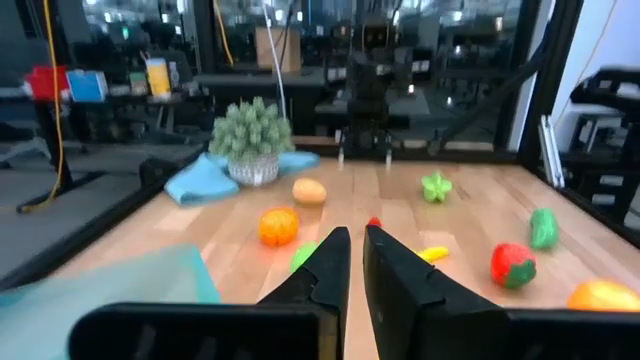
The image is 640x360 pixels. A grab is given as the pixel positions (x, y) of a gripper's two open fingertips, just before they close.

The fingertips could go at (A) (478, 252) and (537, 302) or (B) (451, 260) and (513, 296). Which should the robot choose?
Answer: A

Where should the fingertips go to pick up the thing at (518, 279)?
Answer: [[479, 260], [544, 291]]

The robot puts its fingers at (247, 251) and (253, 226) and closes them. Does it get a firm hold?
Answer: No

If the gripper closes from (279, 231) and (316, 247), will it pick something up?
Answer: No

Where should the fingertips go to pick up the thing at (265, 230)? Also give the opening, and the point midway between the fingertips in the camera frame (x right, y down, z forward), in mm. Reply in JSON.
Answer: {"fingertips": [[250, 235], [307, 235]], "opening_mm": 74, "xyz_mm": [-57, 68, 421]}

